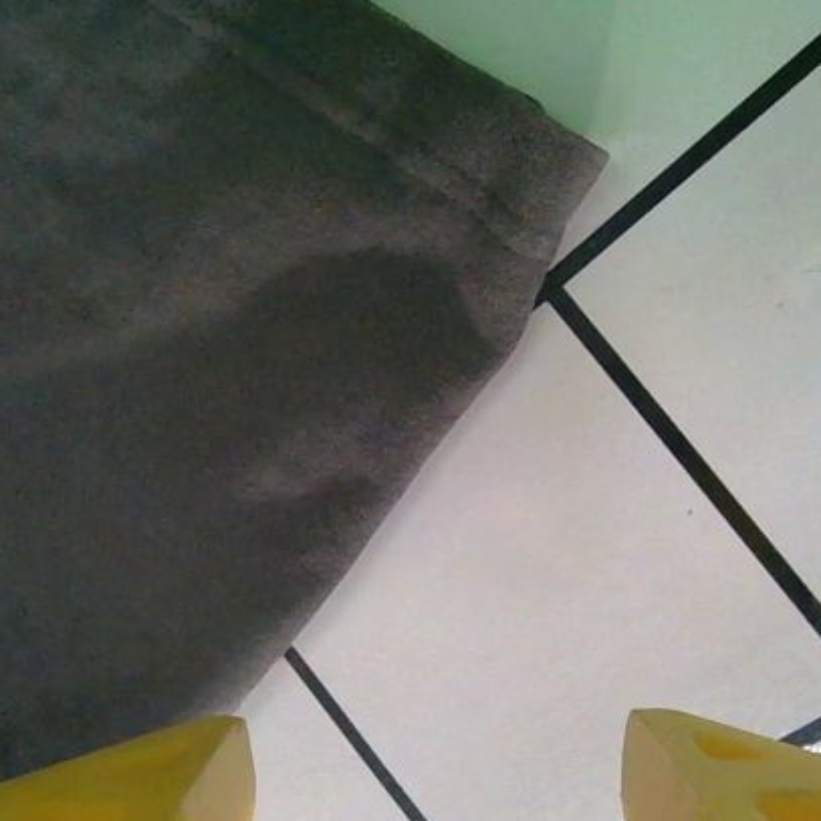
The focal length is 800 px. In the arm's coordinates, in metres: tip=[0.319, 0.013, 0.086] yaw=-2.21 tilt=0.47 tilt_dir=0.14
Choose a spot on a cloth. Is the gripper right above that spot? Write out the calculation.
Cloth: pixel (158, 257)
Spot straight below the gripper: (557, 579)
Error right in the picture ≈ -0.091 m
Error up in the picture ≈ 0.071 m
Picture right, in the arm's axes = (cos(yaw), sin(yaw)) = (cos(-2.21), sin(-2.21)) = (-0.597, -0.803)
Picture up, in the arm's axes = (-sin(yaw), cos(yaw)) = (0.803, -0.597)
Move = error right × picture right + error up × picture up = -0.091 × (-0.597, -0.803) + 0.071 × (0.803, -0.597) = (0.111, 0.031) m
Target = tip + move = (0.319, 0.013) + (0.111, 0.031) = (0.430, 0.044) m
Length of the move = √(0.111² + 0.031²) = 0.115 m
Lined up (within 0.02 m)? 0.115 ≥ 0.02, so no
